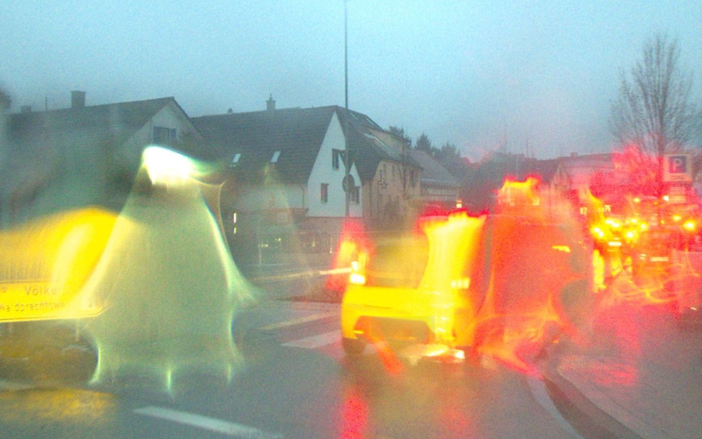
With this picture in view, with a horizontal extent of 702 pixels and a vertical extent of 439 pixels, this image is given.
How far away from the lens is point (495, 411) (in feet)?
24.6

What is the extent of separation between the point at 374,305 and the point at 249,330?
3.38 meters

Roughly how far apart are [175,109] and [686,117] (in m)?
26.6

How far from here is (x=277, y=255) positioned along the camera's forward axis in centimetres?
2971

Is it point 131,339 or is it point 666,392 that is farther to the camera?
point 131,339

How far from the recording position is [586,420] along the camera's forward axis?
6.99 m

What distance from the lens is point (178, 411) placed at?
7075mm

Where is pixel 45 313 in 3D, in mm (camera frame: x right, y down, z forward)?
(-3540, 1038, 9789)

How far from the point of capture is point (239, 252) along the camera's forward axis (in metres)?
30.6

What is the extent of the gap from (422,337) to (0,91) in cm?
3008

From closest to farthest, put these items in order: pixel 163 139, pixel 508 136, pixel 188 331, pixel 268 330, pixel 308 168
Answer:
pixel 188 331, pixel 268 330, pixel 163 139, pixel 508 136, pixel 308 168

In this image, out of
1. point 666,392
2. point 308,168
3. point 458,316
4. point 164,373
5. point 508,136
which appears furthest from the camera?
point 308,168

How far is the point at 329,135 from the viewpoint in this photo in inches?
2385

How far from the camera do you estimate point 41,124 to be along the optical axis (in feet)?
160

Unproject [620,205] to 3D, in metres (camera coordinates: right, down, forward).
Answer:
(8.17, -0.39, 25.75)

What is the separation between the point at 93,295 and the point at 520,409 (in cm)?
526

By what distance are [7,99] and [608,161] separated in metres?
24.1

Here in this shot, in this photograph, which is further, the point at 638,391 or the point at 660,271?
the point at 660,271

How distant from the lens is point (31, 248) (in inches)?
1404

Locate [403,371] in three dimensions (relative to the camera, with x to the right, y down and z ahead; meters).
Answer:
(0.59, 1.62, 9.50)

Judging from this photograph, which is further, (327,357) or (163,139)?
(163,139)

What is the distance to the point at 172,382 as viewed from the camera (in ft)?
27.5

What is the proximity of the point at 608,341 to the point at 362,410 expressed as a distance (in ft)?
13.7
